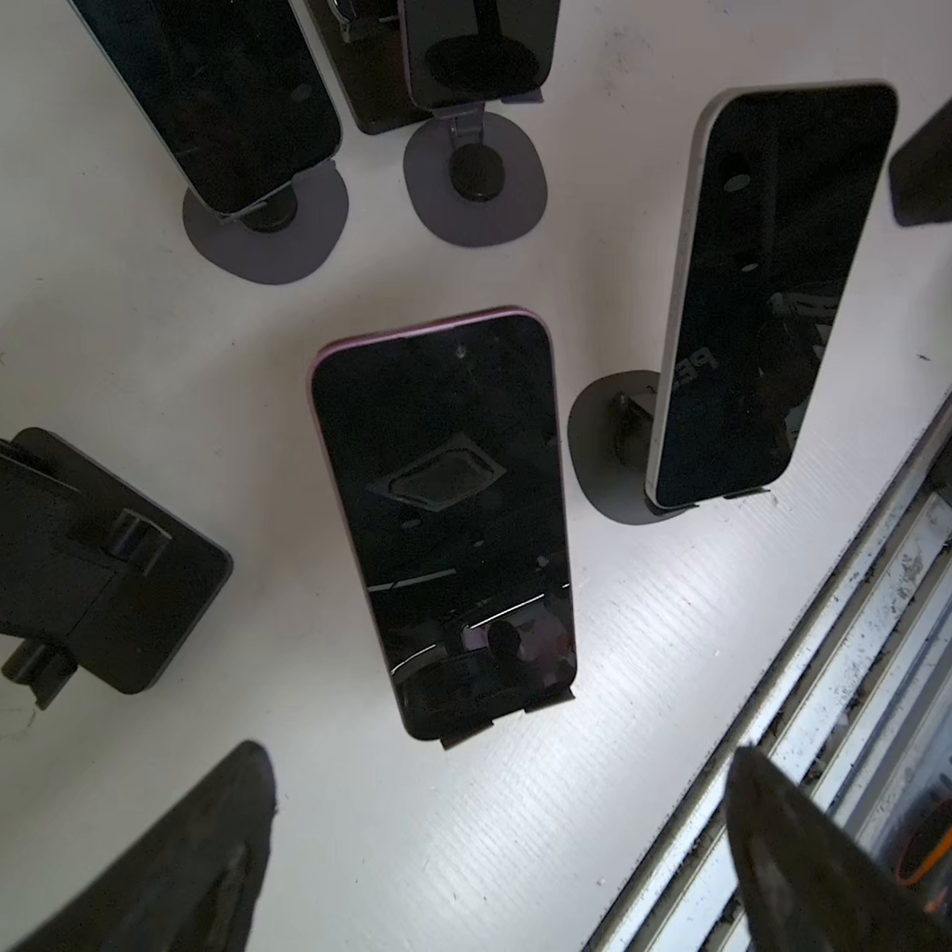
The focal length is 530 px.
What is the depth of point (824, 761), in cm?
28.8
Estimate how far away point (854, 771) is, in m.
0.284
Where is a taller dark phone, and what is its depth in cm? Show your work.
Position in the image: (478, 47)
Opposite edges: (404, 55), (552, 55)
Size in pixels = 552 − 404 = 148 px
Real size ≈ 7.0 cm
Depth = focal length × real size ÷ size in pixels = 530 × 7.0 ÷ 148 = 25.1 cm
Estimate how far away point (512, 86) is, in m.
0.259
